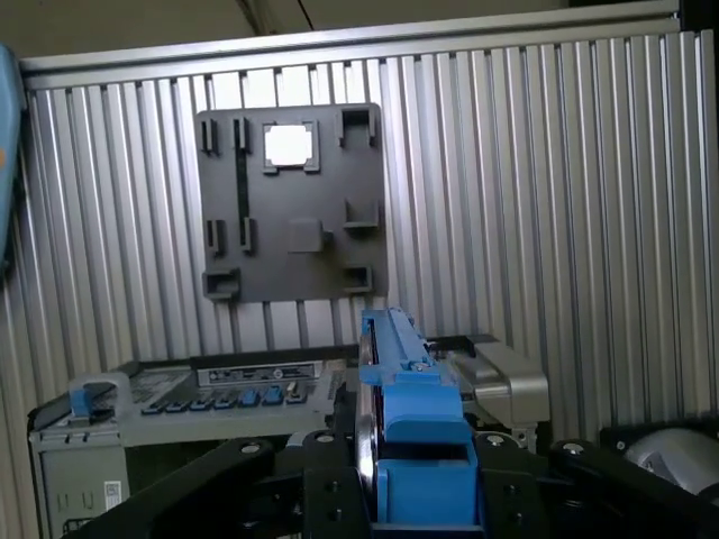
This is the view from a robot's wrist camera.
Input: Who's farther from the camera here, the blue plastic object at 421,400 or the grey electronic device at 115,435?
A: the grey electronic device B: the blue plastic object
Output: A: the grey electronic device
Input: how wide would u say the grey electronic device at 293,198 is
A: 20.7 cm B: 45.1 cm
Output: A: 20.7 cm
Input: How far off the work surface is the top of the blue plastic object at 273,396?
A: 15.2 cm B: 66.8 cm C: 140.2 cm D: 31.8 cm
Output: A: 15.2 cm
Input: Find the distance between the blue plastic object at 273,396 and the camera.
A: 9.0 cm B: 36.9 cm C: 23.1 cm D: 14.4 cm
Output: B: 36.9 cm
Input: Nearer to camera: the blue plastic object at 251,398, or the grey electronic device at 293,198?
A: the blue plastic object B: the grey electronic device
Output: A: the blue plastic object
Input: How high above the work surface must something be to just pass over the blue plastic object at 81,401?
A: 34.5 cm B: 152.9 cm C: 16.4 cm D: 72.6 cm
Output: C: 16.4 cm
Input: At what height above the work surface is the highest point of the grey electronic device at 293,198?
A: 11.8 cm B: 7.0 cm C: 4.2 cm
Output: A: 11.8 cm
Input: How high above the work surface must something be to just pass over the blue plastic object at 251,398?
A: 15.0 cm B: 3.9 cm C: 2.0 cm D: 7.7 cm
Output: A: 15.0 cm
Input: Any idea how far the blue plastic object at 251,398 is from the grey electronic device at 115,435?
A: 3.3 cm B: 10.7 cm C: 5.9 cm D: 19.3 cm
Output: B: 10.7 cm
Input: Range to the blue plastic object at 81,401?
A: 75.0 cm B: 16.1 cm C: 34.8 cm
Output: C: 34.8 cm
